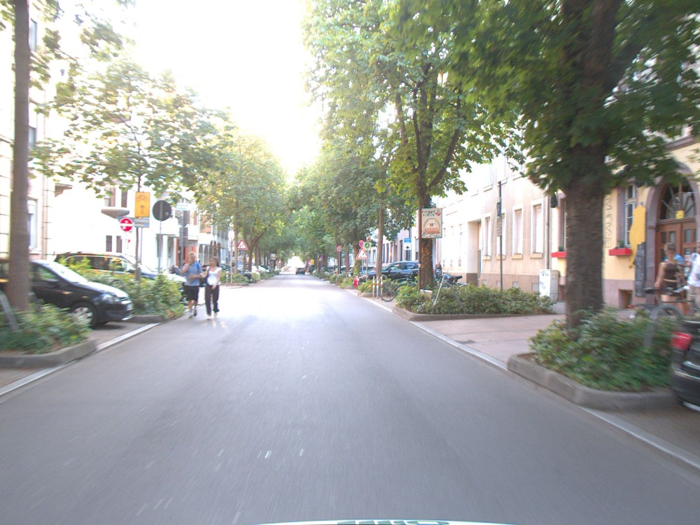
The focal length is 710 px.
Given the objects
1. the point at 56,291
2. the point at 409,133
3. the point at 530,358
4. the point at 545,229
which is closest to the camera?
the point at 530,358

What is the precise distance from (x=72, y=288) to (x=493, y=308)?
11017mm

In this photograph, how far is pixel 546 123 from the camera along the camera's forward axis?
970 cm

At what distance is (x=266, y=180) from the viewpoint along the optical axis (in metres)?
50.5

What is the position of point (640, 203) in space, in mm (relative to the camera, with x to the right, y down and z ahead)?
(8340, -1614, 20216)

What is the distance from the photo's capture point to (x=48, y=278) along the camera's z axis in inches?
603

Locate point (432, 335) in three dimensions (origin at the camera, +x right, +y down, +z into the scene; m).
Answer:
(1.87, 1.59, 16.07)

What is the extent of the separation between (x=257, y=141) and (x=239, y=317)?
29.9m

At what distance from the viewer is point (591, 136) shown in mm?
8479

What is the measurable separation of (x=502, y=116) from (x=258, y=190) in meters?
39.5

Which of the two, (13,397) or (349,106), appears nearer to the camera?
(13,397)

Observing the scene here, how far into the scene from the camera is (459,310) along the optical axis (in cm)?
1991

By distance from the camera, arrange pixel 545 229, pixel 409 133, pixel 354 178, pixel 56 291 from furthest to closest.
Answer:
pixel 354 178 > pixel 545 229 > pixel 409 133 > pixel 56 291

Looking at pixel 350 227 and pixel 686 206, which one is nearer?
pixel 686 206

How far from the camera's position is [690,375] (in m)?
6.10

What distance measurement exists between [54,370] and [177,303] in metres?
10.7

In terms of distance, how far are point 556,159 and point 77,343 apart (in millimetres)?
7848

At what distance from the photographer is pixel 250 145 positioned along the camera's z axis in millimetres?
48626

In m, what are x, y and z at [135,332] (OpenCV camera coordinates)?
(-4.76, 1.48, 15.75)

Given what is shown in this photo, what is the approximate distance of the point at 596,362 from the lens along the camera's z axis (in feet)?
27.0

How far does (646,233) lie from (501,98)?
37.5 feet

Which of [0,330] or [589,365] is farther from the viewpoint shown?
[0,330]

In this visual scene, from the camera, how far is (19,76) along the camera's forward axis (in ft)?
35.8
